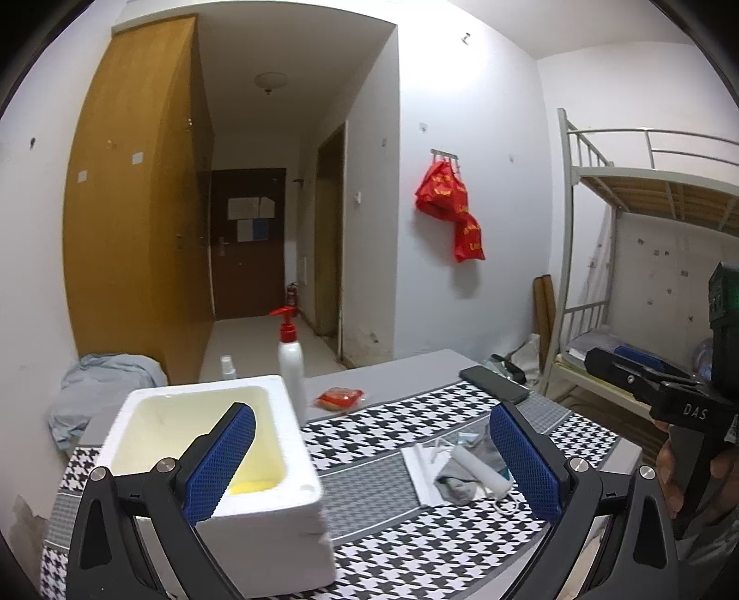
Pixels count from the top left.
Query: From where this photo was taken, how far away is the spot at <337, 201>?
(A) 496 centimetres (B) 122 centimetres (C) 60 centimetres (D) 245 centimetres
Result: D
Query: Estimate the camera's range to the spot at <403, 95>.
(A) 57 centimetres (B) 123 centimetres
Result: B
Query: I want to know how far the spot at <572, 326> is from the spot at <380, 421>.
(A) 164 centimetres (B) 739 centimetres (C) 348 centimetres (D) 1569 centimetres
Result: A
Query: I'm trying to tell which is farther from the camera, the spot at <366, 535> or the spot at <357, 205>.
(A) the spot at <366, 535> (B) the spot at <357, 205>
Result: B
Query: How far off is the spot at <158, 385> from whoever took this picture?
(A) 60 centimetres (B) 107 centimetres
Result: B
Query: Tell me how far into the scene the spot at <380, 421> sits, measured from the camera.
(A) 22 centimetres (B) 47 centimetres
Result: B
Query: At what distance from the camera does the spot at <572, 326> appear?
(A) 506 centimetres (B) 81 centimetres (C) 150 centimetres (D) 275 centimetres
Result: C
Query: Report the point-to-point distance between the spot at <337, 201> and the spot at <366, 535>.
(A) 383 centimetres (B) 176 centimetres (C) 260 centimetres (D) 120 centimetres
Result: C
